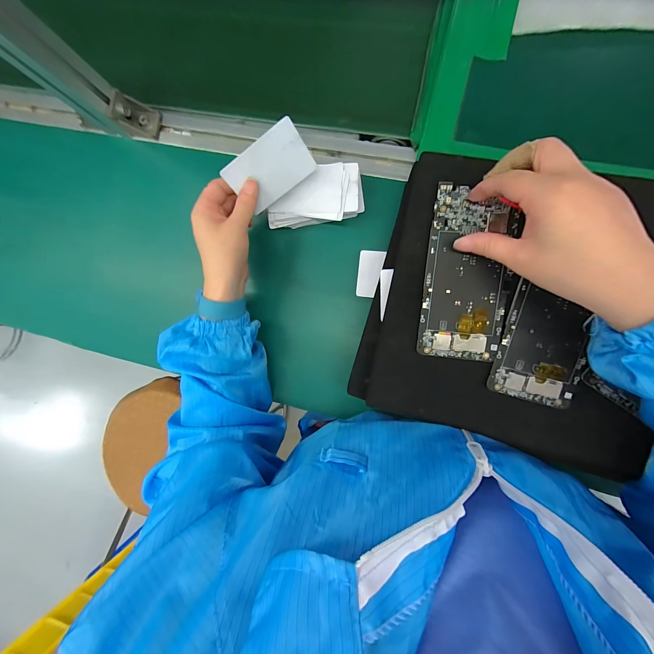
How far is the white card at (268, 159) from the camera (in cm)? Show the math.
Edge pixels: (236, 193), (302, 138)
Real size ≈ 8.8 cm
Apparent size = sqrt((302 - 236)^2 + (193 - 138)^2) = 86 px
Focal length ≈ 290 px
Depth = focal length * real size / apparent size = 290 * 8.8 / 86 = 29.7 cm
